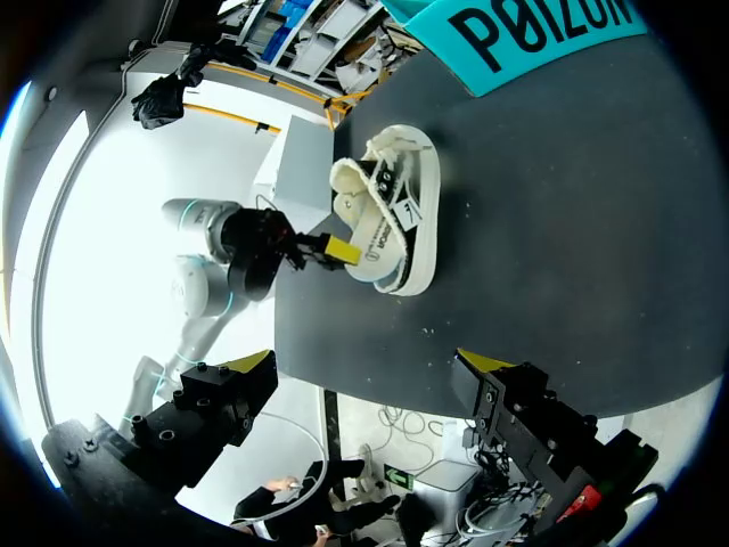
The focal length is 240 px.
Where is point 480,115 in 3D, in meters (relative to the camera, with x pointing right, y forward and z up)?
(0.156, 0.252, 0.212)

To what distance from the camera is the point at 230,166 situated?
1.540 m

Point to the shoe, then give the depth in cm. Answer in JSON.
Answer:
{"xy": [394, 217], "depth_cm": 26.6}

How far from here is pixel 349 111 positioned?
1.896 meters

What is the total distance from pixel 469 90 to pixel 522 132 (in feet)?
0.414

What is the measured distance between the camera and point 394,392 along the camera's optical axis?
1.020 ft

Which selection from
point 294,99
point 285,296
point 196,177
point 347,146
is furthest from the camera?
point 294,99

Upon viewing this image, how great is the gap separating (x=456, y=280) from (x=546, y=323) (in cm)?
11.8

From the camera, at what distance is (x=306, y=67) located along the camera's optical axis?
5.218 feet

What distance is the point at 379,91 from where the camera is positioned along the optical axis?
1.520 ft

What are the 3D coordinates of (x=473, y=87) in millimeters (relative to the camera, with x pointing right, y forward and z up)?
(149, 238, 255)

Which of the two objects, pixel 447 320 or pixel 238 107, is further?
pixel 238 107

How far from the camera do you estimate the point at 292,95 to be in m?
1.766

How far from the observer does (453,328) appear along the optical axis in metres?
0.258

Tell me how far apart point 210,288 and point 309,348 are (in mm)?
294

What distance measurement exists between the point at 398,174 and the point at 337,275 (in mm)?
254

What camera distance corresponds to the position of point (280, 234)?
0.276 metres

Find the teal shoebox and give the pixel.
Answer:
(535,29)

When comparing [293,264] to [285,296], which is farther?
[285,296]
